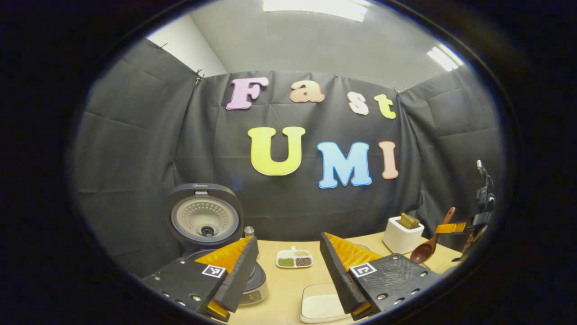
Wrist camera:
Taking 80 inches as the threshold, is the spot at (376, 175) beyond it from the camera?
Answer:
nope
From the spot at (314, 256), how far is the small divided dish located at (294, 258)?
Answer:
4.1 inches
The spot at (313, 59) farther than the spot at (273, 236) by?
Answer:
50.2 inches
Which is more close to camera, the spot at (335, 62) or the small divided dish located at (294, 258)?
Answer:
the small divided dish located at (294, 258)
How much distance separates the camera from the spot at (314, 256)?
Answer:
22.1 inches
